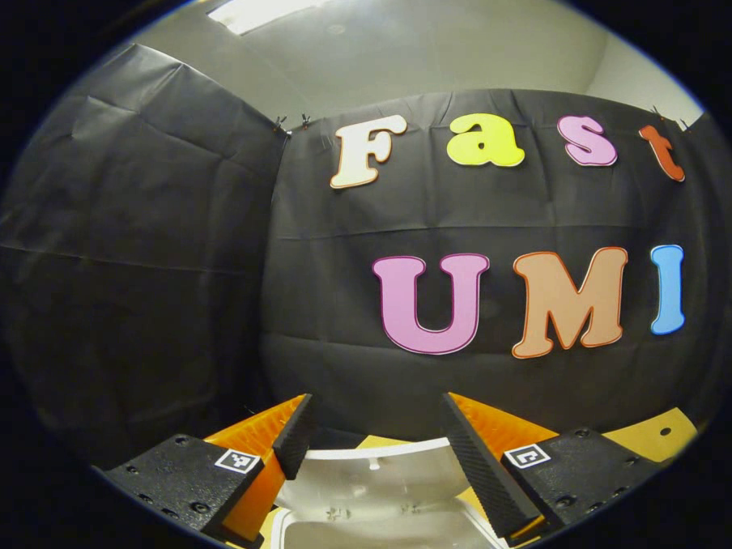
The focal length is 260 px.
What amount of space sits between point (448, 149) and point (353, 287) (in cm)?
54.6

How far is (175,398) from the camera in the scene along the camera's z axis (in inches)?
16.12

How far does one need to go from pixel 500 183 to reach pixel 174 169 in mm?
828

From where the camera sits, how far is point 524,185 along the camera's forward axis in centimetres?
54.6

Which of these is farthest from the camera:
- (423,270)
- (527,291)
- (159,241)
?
(423,270)

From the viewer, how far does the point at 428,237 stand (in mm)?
655

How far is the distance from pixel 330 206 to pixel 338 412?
2.529ft

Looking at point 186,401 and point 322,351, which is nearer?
point 186,401

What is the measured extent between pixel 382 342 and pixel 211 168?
733 millimetres

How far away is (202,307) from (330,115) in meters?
0.944

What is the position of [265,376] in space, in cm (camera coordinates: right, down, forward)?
(-37.9, 43.3, 83.7)

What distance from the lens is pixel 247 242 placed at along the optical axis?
28.82 inches

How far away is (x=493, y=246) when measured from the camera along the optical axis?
580mm

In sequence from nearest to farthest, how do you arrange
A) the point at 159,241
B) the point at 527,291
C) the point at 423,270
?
the point at 159,241 < the point at 527,291 < the point at 423,270

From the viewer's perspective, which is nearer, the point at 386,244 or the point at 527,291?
the point at 527,291

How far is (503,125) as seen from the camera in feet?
1.870

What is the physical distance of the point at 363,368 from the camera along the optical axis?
0.705 m

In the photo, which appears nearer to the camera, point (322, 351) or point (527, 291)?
point (527, 291)

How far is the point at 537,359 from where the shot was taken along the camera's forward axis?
0.518m

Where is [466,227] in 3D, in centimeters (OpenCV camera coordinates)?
(25.6, -13.6, 61.4)

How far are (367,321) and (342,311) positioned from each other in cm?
8.6

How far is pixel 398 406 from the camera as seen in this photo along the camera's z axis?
2.177ft

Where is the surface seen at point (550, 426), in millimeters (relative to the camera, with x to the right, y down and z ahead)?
(534, 509, 475)
